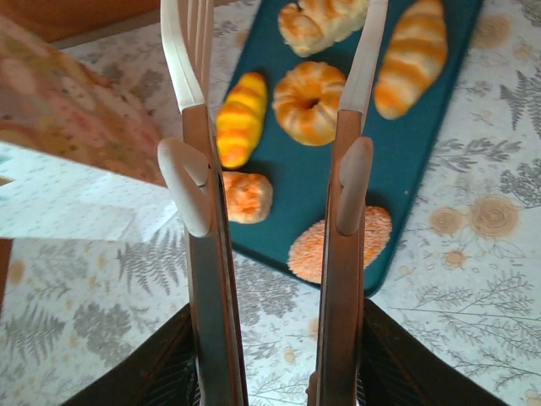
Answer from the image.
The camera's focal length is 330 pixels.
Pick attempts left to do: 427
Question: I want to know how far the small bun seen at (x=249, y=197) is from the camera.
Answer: 37 cm

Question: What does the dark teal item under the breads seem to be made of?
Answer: Smooth plastic, by the look

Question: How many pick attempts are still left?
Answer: There are 427 pick attempts left to do.

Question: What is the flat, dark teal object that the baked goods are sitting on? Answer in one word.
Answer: Tray

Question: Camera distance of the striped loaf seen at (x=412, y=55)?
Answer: 33 cm

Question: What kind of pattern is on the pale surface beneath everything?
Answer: Grey ferns and leafy plants

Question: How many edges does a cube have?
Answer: A cube has 12 edges.

